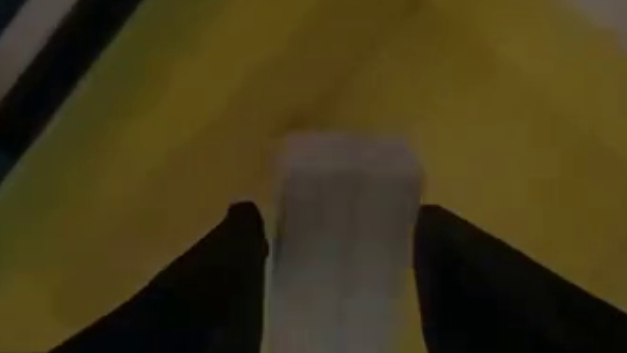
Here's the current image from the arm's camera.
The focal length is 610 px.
Find the depth of the surface at <577, 139>. 21.0 centimeters
Where along the depth axis is the surface at <515, 214>, counting from the camera? 21.6 centimeters
Does the surface at <61, 0> sit beyond the 10 centimeters mark from the camera? Yes
Looking at this photo, what's the depth of the surface at <226, 256>? 8.3 centimeters
What's the camera depth reading for the surface at <483, 126>? 21.2 centimeters
What distance separates the surface at <136, 211> from the camera? 22.5 centimeters
Let me know the depth of the surface at <177, 177>. 22.2 centimeters
